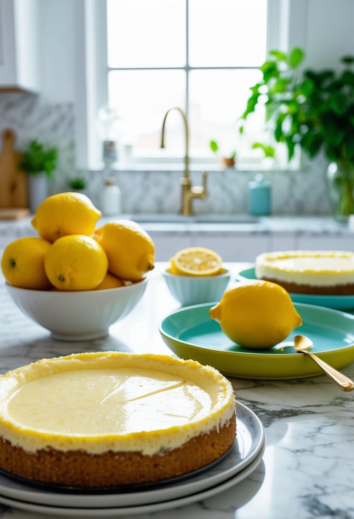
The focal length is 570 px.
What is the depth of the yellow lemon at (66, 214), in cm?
99.6
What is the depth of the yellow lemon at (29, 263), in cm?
95.6
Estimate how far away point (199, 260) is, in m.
1.22
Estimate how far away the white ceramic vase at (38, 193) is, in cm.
341.0
